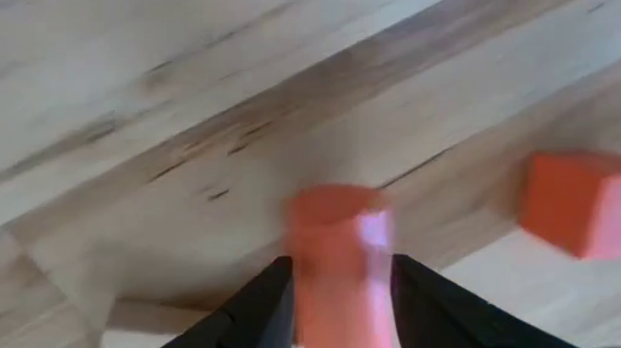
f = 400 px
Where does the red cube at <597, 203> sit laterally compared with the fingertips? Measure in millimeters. 84 mm to the right.
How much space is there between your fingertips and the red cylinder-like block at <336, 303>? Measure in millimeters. 13 mm.
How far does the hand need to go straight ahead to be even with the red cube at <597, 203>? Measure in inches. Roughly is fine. 1 in.
